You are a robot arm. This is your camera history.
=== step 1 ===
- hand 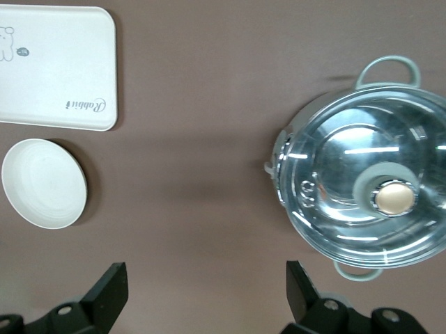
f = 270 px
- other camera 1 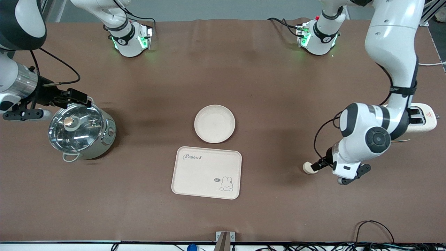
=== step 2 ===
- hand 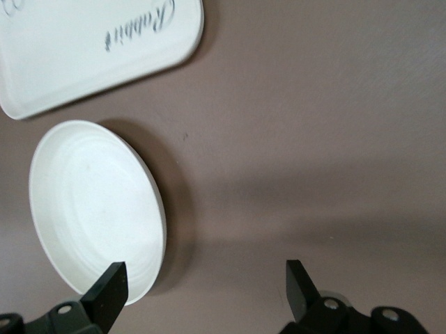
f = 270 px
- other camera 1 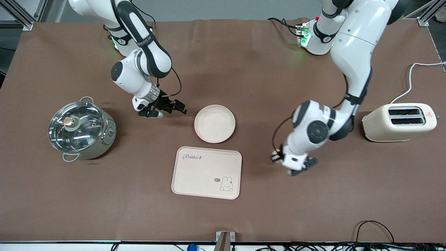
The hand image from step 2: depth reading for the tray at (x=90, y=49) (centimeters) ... 27.4
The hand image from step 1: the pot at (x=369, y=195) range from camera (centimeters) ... 30.5
